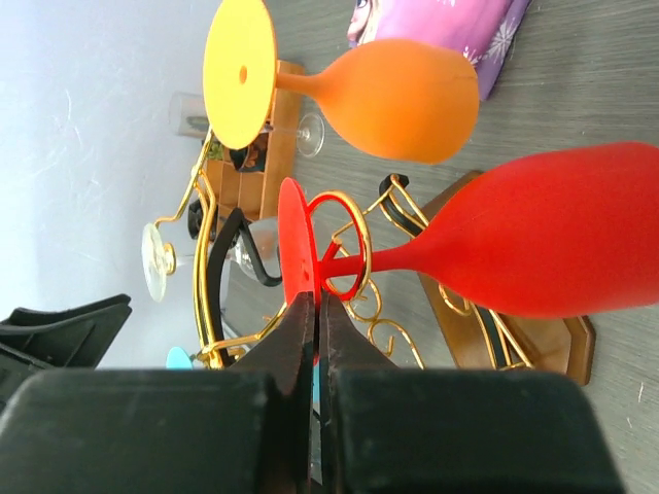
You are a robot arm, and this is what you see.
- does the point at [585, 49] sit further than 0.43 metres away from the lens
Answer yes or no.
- no
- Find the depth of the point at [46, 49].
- 0.642 metres
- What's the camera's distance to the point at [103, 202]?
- 0.758 metres
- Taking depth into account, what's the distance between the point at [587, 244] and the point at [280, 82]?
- 0.170 metres
